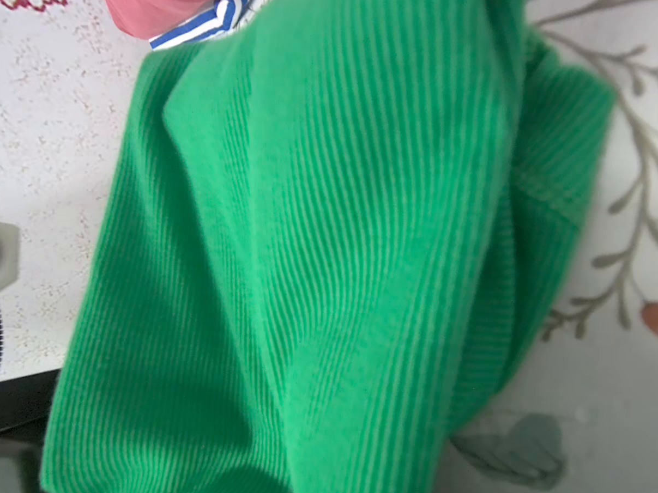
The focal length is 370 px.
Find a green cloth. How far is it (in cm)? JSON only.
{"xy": [362, 152], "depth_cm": 6.5}
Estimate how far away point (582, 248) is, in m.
0.072
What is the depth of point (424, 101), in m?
0.062
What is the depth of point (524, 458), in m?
0.077
